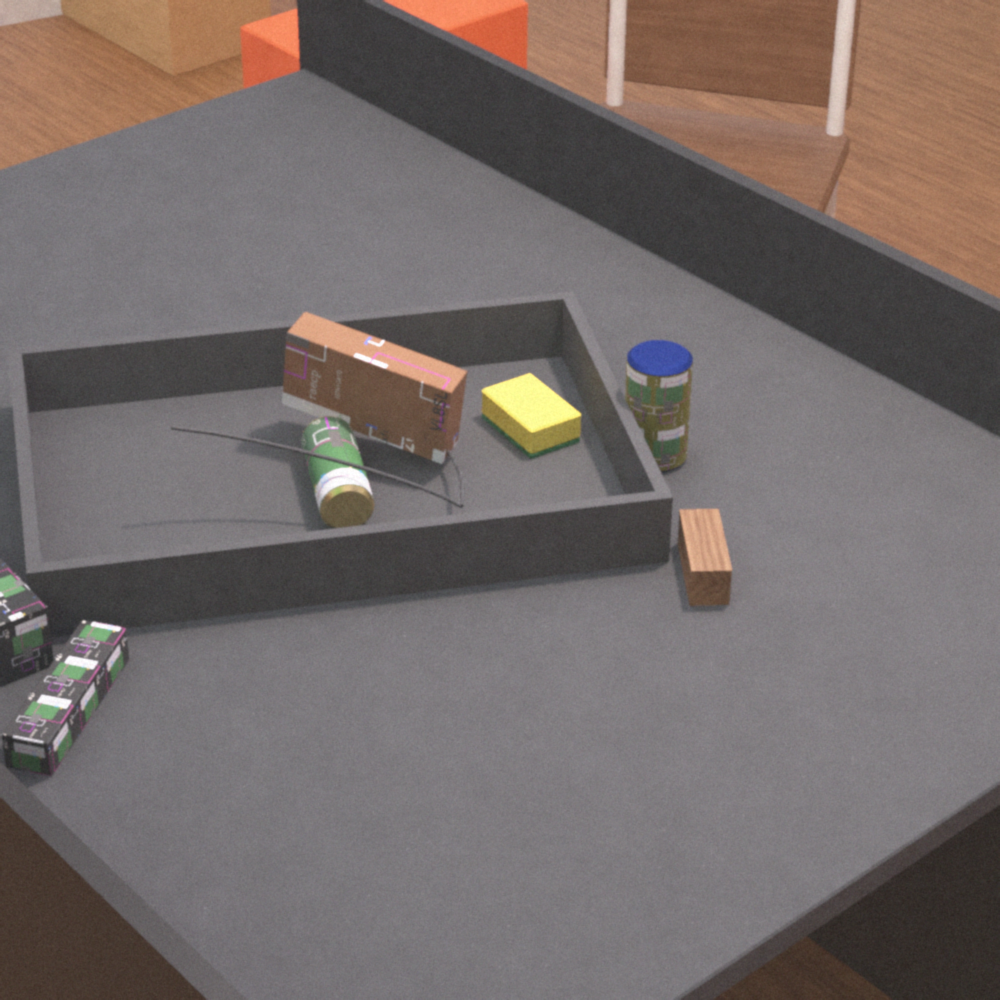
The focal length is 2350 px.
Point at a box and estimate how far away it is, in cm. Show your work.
Pixel: (373, 386)
Opposite edges: (285, 355), (460, 419)
Apparent size = sqrt((460 - 285)^2 + (419 - 355)^2) = 186 px
Real size ≈ 18.7 cm
Depth = focal length * real size / apparent size = 2350 * 18.7 / 186 = 236.3 cm
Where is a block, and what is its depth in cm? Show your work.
Pixel: (704, 557)
Opposite edges: (681, 561), (727, 553)
Apparent size = sqrt((727 - 681)^2 + (561 - 553)^2) = 47 px
Real size ≈ 4.3 cm
Depth = focal length * real size / apparent size = 2350 * 4.3 / 47 = 215.0 cm
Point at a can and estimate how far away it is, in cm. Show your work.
Pixel: (661, 398)
Opposite edges: (655, 460), (660, 340)
Apparent size = sqrt((660 - 655)^2 + (460 - 340)^2) = 120 px
Real size ≈ 12.0 cm
Depth = focal length * real size / apparent size = 2350 * 12.0 / 120 = 235.0 cm
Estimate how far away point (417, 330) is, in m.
2.507
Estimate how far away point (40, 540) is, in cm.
223.2
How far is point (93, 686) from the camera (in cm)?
205.3
